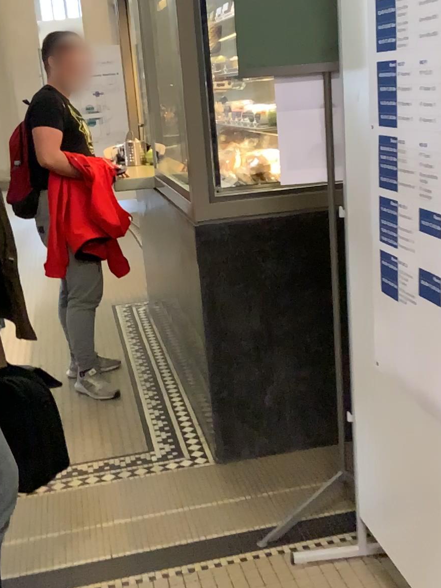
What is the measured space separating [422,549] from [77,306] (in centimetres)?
237

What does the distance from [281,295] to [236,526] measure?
2.79 feet

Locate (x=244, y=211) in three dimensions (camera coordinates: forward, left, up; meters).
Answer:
(2.89, -0.08, 0.29)

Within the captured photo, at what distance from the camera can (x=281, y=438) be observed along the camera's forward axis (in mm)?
3106

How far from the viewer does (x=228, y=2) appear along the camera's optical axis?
2.71 m

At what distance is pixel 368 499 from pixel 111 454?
1.35m

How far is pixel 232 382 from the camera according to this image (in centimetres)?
303

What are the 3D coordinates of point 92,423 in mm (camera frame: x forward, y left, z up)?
(3663, 579, -588)

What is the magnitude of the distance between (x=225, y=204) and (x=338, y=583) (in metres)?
1.32

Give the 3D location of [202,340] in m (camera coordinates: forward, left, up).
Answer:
(3.05, 0.07, -0.18)

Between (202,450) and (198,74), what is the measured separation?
148 cm

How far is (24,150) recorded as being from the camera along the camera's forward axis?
3913 mm

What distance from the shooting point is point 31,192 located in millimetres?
3937

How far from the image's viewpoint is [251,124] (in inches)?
131

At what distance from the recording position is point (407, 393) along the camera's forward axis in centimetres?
190

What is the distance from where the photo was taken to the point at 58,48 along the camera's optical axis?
152 inches

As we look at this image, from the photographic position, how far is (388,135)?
5.98 ft
